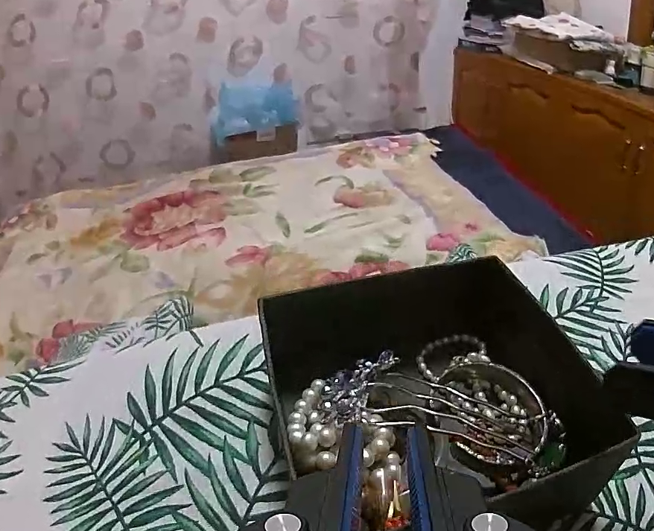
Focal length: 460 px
> Any idea how far the black box at 565,389 is from the surface at 264,7, in centimetres?
about 199.2 centimetres
> Estimate depth: the black box at 565,389. I need it in centimetres.
about 18.0 centimetres
> How far does the camera sit from the palm-leaf cloth at 103,456, in centimetres?
about 20.9 centimetres
> How far off is the surface at 652,214 from whoever took this picture, in centimetres?
about 117.2 centimetres
